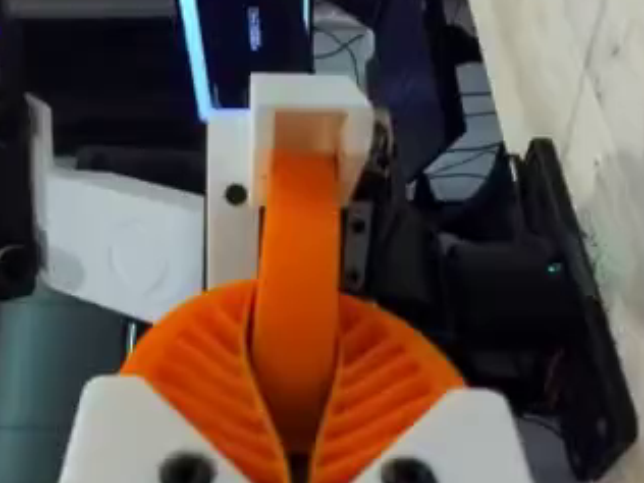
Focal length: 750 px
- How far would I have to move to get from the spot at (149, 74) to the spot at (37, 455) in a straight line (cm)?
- 168.8cm
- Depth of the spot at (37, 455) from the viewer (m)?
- 2.951m
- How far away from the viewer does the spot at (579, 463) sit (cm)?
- 40.3cm
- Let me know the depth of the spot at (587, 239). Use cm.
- 41.7cm
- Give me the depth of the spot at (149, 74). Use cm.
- 326.1cm
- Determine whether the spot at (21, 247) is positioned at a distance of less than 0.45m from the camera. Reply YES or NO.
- YES
